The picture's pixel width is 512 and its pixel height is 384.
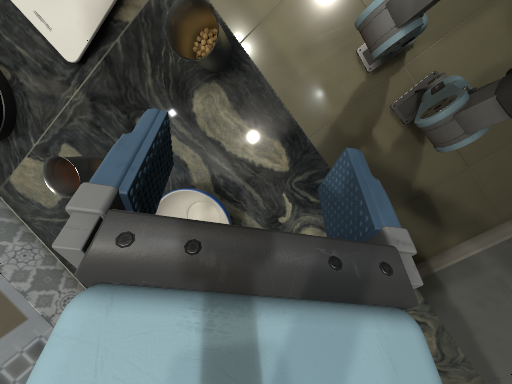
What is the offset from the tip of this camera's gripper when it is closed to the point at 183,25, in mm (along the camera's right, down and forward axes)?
(-102, -215, 182)

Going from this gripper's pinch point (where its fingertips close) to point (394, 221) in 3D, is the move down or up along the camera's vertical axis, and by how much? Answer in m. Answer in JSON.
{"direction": "down", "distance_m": 0.034}

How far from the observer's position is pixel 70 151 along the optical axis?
18.45 inches

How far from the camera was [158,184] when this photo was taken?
110 mm

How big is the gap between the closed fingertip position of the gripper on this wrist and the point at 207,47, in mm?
313

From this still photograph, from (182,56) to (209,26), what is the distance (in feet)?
0.289

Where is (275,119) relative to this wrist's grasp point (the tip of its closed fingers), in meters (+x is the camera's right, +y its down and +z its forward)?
(0.034, -0.105, 0.253)

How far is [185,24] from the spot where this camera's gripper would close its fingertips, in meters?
0.302

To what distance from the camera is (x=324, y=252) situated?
7.0cm

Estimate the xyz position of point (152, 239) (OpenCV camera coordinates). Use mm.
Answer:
(-28, 13, 60)

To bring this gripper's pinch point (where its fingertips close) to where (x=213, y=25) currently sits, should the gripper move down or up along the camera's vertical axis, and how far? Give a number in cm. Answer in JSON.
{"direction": "up", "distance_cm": 23.1}

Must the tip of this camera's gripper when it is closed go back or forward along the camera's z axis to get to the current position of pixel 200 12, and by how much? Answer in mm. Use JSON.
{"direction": "forward", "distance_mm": 174}

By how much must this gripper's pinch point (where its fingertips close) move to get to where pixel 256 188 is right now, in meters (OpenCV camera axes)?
(0.001, 0.014, 0.291)

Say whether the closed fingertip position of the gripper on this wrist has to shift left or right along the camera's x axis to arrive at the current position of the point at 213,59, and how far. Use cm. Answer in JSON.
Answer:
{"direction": "left", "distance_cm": 6.0}

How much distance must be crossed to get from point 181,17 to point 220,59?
69 mm

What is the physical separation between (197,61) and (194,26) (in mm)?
71

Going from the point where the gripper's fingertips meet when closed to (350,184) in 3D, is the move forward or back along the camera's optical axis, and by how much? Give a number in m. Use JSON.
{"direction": "back", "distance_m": 0.018}

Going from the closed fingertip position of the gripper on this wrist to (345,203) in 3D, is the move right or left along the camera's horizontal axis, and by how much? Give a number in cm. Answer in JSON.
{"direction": "right", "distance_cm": 4.7}

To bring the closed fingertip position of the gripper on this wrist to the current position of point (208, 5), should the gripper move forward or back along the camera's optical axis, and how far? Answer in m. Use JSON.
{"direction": "forward", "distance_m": 0.146}

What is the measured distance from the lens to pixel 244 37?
44.24 inches
